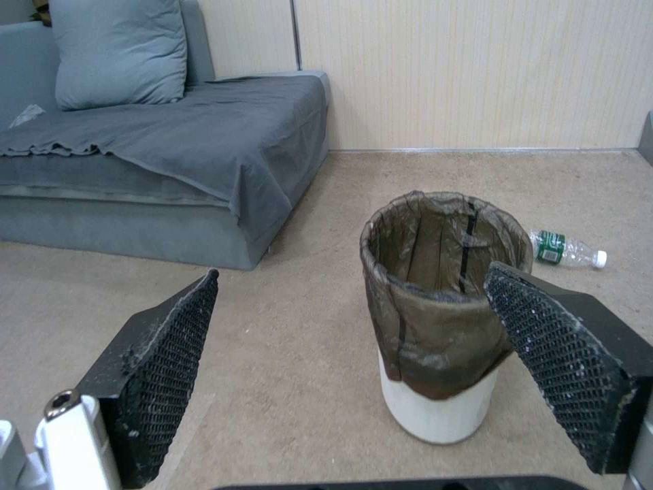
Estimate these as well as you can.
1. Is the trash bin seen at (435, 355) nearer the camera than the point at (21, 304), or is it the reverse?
the trash bin seen at (435, 355)
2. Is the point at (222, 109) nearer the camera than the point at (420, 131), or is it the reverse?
the point at (222, 109)
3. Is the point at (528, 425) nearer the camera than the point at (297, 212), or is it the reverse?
the point at (528, 425)
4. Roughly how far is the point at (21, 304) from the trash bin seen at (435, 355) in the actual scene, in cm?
119.1 cm
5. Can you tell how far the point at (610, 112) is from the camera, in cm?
122.2 cm
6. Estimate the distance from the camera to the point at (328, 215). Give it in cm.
118.3 cm
